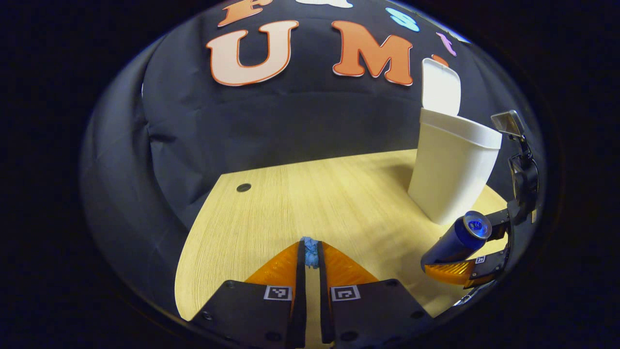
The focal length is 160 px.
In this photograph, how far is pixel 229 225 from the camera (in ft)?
1.27

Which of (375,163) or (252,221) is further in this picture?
(375,163)

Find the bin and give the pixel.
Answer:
(450, 169)

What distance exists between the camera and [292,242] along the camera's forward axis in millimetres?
340

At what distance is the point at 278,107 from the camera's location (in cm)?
45.8

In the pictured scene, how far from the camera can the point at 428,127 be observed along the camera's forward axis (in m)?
0.29

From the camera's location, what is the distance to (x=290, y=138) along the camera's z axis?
55.3cm

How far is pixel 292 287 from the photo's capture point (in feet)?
0.22

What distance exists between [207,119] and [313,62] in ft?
1.35

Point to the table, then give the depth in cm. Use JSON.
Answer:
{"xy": [315, 203], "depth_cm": 45.3}

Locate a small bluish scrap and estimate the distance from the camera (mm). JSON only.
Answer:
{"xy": [310, 252], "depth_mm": 125}

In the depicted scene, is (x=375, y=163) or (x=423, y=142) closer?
(x=423, y=142)

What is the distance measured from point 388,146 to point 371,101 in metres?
0.27

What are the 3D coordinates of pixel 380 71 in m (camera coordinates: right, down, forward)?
(0.263, -0.452, 0.403)

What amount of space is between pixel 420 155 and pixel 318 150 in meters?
0.38

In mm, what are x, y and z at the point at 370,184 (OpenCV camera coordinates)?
(209, 23, 509)

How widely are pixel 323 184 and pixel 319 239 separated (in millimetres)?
230

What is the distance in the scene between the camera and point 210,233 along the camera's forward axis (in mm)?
359

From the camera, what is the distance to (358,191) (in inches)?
19.01
